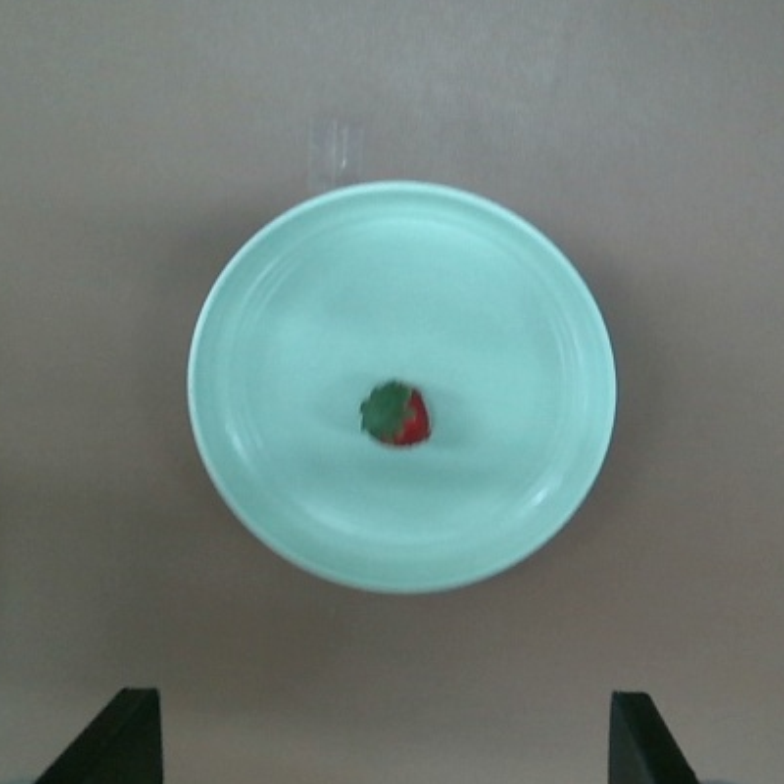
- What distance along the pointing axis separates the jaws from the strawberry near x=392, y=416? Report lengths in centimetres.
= 19.0
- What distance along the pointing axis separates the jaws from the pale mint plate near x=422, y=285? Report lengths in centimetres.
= 19.8
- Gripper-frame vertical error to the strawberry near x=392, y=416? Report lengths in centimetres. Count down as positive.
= -4.7
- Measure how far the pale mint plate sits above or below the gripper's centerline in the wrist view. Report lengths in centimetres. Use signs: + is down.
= -10.8
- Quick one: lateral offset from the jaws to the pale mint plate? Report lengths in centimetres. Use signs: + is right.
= 0.4
